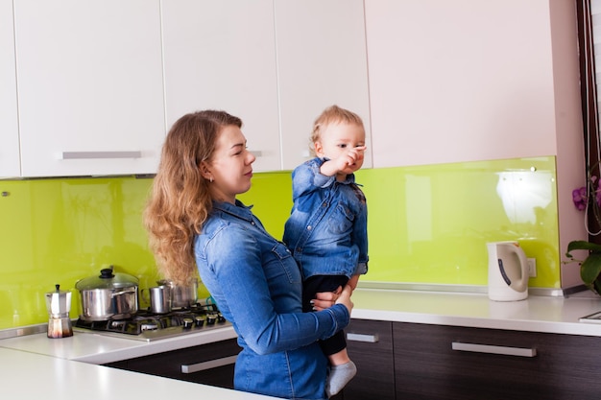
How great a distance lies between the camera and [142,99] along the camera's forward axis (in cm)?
271

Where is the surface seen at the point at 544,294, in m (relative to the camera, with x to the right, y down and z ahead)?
(0.93, 0.36, 3.02)

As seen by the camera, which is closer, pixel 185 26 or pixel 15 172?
pixel 15 172

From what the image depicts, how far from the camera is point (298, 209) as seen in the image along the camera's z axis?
6.86 ft

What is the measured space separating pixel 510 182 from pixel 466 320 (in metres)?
0.74

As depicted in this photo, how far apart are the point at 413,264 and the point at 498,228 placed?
44cm

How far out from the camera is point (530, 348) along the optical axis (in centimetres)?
248

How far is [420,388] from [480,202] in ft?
2.74

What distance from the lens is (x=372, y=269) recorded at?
3.59m

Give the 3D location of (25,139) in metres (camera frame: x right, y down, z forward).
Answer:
(-0.84, -0.19, 2.42)

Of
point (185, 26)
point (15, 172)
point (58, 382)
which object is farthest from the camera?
point (185, 26)

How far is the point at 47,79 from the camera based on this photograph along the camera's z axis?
2.48 meters

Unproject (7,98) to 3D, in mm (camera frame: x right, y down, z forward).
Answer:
(-884, -307, 2385)

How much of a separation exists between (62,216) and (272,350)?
1499 mm

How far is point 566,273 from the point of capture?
3037 millimetres

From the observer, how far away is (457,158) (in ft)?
10.7

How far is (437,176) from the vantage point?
3.34 m

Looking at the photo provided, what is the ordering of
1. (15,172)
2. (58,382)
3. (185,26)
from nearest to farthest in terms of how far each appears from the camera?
1. (58,382)
2. (15,172)
3. (185,26)

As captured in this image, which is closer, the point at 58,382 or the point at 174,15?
the point at 58,382

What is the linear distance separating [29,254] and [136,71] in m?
0.76

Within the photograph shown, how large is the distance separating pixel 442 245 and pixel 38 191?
1.63m

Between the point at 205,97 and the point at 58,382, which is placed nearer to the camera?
the point at 58,382

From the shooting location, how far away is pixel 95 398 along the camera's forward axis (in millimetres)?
1695
